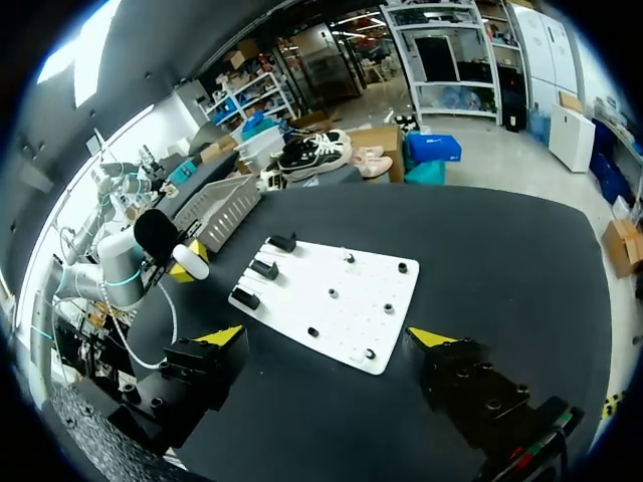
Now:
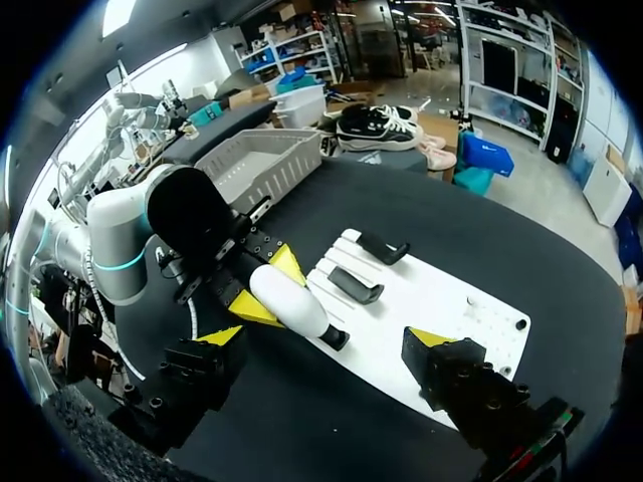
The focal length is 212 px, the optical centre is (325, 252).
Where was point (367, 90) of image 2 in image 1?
[323, 119]
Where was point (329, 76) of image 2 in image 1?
[287, 114]
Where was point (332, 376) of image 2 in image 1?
[257, 332]
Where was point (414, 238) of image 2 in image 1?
[313, 231]
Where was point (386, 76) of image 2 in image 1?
[340, 100]
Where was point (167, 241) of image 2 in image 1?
[154, 255]
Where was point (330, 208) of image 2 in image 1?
[262, 228]
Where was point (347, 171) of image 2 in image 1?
[276, 198]
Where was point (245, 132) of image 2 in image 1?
[210, 185]
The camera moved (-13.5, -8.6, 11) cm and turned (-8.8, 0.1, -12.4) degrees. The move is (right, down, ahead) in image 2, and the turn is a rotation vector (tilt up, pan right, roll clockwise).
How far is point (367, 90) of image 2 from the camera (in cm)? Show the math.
Same point in image 1: (323, 119)
Lens distortion: too large to triangulate
Depth by eye ~ 204.4 cm
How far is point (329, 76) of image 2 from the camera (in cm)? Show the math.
Same point in image 1: (287, 114)
Lens distortion: too large to triangulate
Depth by eye ~ 258.3 cm
